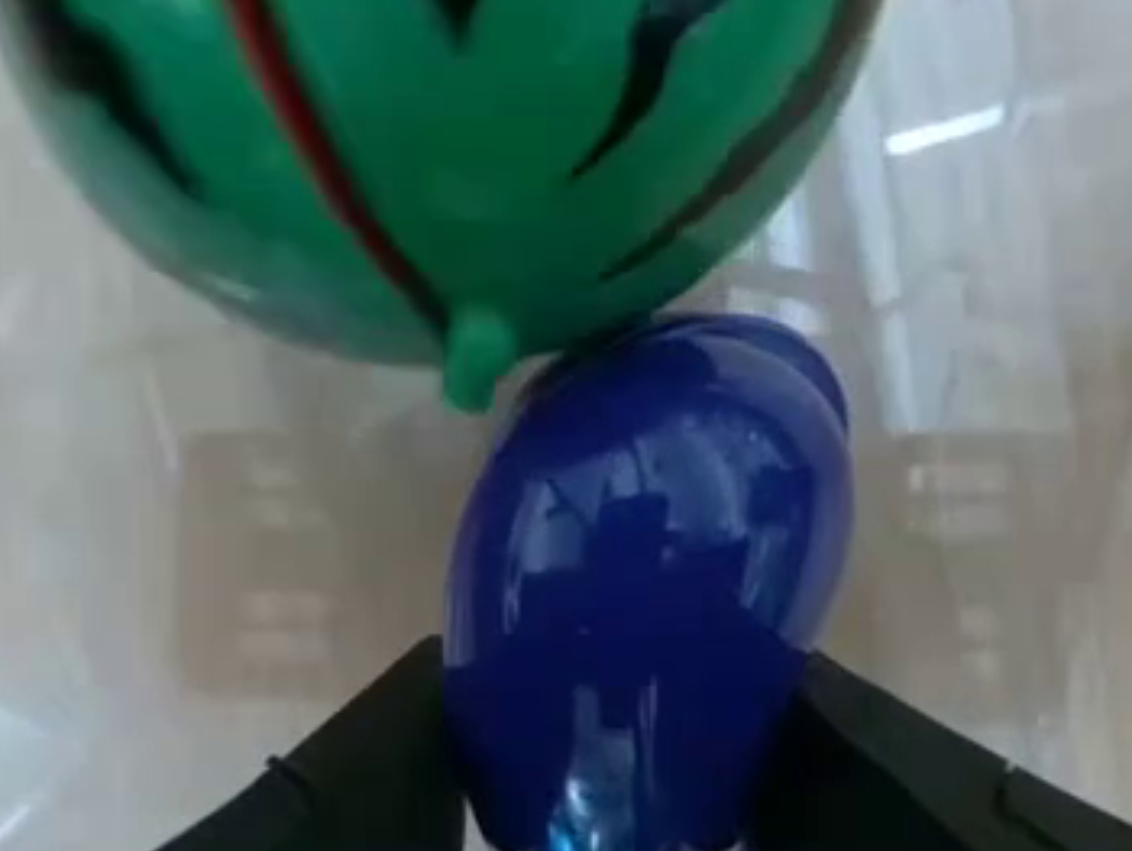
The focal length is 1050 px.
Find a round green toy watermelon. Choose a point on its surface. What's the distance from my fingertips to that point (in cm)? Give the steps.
Where the fingertips would meet: pixel (601, 675), depth ≈ 10.9 cm
Round green toy watermelon: pixel (435, 121), depth ≈ 5.7 cm
Forward = object depth − fingertip depth = 5.7 − 10.9 = -5.2 cm
Right of the fingertips ≈ -1.4 cm
Down from the fingertips ≈ -3.9 cm
Straight-line distance = √(forward² + right² + down²) = √((-5.2)² + (-1.4)² + (-3.9)²) = 6.6 cm
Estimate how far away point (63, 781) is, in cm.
12.5
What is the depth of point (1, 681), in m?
0.123
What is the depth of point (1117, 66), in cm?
10.1
